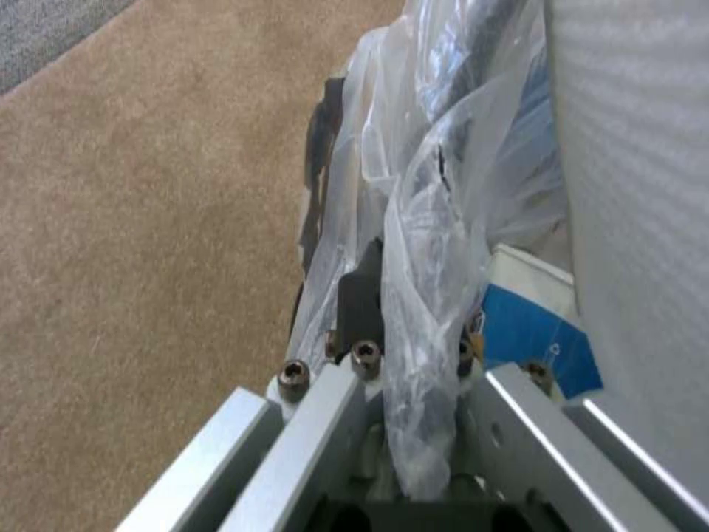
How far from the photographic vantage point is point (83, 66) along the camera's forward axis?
1.524ft

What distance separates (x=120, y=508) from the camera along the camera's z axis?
0.294 m

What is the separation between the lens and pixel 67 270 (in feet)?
1.173

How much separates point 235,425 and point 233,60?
564 millimetres

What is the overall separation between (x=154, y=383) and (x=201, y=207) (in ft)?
0.534

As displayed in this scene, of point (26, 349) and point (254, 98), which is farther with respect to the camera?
point (254, 98)

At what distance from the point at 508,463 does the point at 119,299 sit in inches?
15.38

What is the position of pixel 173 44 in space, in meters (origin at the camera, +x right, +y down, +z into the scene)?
(-0.266, -0.248, 0.526)

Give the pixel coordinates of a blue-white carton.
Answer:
(535,325)

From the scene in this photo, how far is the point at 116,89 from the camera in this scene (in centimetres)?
46.5

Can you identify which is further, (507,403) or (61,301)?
(61,301)

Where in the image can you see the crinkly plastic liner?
(421, 296)

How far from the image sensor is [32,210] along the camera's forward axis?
1.216 feet

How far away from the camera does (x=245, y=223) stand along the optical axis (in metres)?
0.439

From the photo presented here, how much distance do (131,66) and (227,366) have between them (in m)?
0.353

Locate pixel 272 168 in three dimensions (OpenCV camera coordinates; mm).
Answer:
(-111, -102, 484)

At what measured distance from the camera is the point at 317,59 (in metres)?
0.609

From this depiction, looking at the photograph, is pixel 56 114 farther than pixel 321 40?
No

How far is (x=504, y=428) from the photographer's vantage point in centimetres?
8.2
